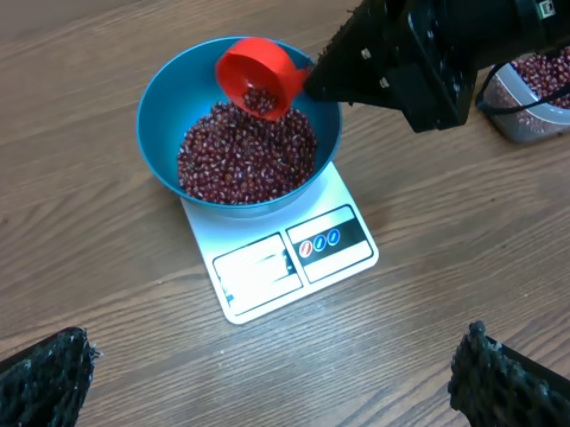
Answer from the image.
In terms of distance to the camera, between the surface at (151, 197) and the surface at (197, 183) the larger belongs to the surface at (151, 197).
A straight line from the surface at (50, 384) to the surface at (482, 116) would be 0.478 meters long.
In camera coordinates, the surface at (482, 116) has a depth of 0.442 meters.
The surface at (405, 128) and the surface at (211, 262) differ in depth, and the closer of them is the surface at (211, 262).
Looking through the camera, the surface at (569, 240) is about 0.386 meters away.
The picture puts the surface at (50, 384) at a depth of 0.079 meters.
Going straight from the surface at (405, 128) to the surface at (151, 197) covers 0.286 meters.
